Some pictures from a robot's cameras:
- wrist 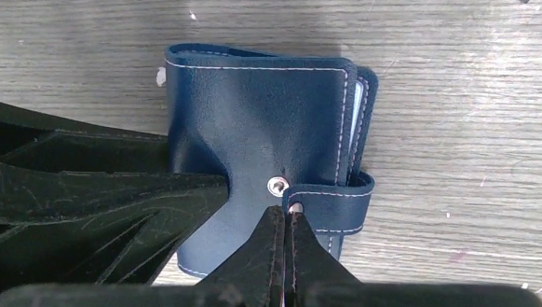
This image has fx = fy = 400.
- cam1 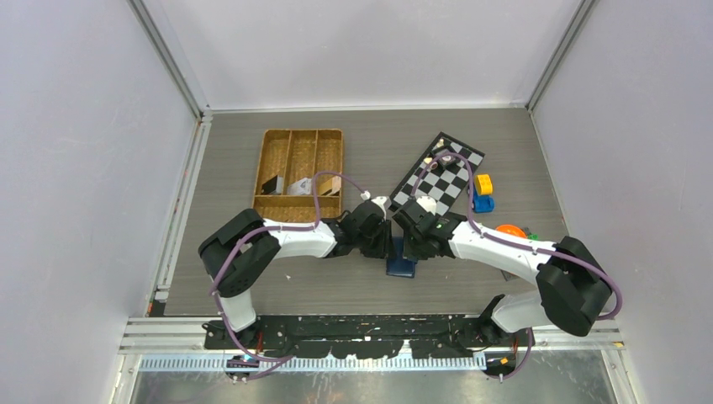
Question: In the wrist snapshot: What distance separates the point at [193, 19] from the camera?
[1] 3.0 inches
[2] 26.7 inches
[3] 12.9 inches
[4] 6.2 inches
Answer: [4] 6.2 inches

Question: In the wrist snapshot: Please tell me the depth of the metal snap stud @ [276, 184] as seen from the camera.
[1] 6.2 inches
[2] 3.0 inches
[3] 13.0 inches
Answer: [1] 6.2 inches

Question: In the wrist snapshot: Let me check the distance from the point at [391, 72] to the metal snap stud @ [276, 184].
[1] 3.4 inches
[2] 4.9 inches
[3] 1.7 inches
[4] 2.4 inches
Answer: [4] 2.4 inches

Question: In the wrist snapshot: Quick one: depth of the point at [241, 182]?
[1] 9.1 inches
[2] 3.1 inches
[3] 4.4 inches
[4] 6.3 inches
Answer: [4] 6.3 inches

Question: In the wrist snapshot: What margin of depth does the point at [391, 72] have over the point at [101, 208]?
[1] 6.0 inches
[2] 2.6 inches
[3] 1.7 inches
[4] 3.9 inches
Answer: [3] 1.7 inches

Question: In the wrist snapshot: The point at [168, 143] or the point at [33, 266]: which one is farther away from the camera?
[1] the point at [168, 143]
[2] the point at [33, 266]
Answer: [1] the point at [168, 143]

